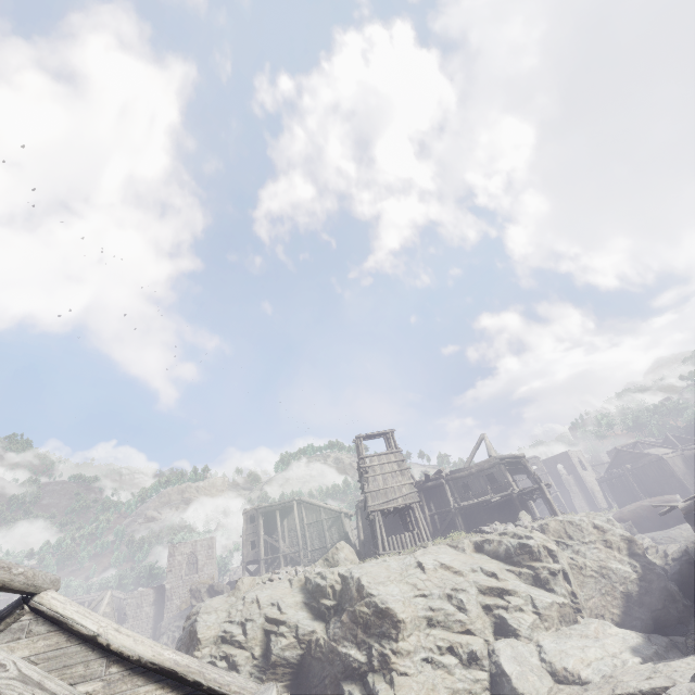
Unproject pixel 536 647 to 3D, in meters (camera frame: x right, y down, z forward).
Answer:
(7.30, 11.57, 13.39)

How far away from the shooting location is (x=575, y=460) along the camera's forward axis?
2744 inches

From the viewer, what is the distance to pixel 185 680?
21.8ft

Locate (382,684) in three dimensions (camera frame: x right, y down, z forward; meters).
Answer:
(1.21, 11.59, 11.95)

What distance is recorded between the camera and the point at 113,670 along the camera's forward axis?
21.9 feet

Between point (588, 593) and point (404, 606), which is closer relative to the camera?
point (404, 606)

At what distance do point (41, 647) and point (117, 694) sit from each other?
1760 mm

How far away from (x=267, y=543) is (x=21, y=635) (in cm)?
3935

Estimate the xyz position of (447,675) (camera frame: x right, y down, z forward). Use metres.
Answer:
(3.61, 11.80, 12.48)

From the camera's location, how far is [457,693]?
12.0 metres

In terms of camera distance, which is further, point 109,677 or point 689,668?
point 689,668

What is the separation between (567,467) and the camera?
69875mm

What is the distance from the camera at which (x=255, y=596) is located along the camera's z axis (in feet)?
53.6

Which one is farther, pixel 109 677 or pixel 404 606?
pixel 404 606

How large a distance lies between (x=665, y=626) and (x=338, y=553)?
1643cm

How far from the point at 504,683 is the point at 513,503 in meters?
18.7

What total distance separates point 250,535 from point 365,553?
16226 mm

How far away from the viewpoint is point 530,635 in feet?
45.4

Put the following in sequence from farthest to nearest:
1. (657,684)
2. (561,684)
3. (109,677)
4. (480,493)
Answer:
(480,493) → (561,684) → (657,684) → (109,677)

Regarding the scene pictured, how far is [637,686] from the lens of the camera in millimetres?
9703

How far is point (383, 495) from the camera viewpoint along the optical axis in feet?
81.1

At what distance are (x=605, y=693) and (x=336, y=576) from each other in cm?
994

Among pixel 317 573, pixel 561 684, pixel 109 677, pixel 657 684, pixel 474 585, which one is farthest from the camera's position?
pixel 317 573
